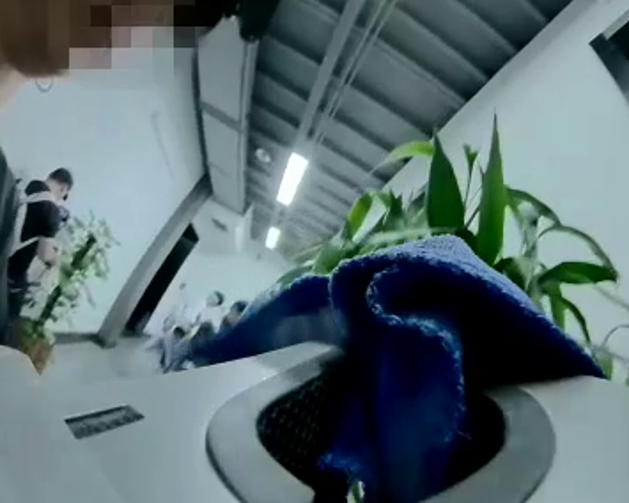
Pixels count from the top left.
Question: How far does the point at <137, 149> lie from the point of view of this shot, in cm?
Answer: Roughly 297.0 centimetres.

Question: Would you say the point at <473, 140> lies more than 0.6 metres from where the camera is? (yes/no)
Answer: Yes.

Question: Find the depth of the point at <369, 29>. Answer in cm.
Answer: Roughly 155.1 centimetres.

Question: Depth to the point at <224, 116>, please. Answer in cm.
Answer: Roughly 285.6 centimetres.

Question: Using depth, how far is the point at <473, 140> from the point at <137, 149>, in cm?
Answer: Roughly 357.6 centimetres.

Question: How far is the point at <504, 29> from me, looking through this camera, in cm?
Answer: Roughly 109.5 centimetres.

